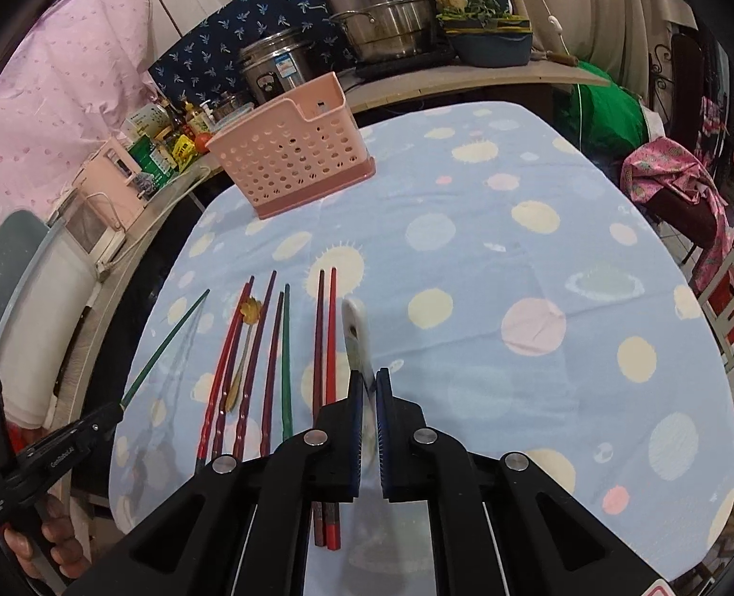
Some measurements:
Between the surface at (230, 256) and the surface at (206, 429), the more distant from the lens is the surface at (230, 256).
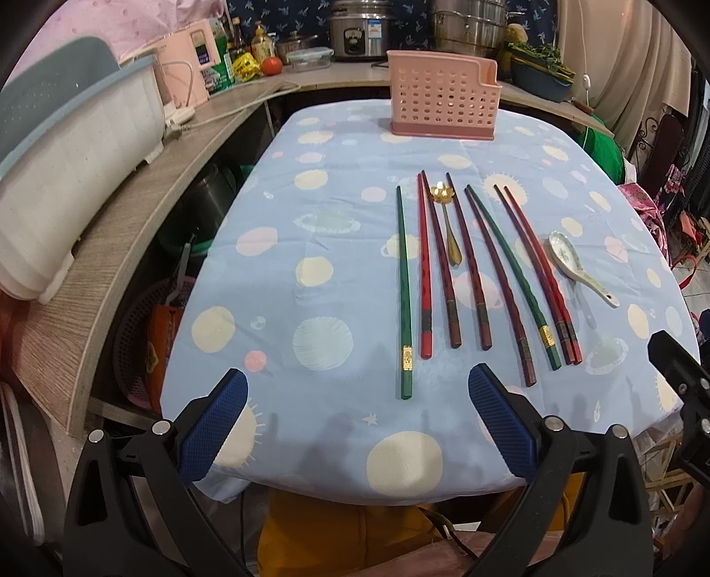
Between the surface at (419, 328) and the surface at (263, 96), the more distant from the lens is the surface at (263, 96).
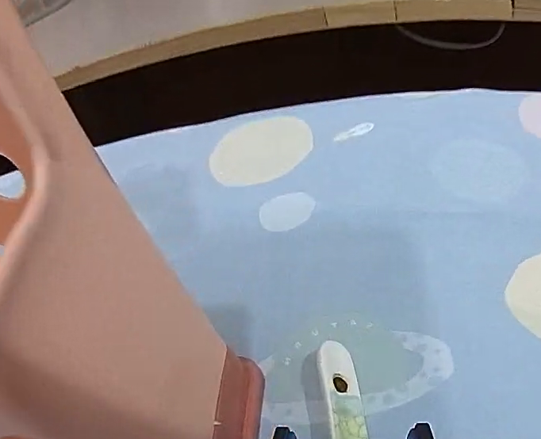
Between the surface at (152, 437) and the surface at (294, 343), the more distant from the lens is the surface at (294, 343).
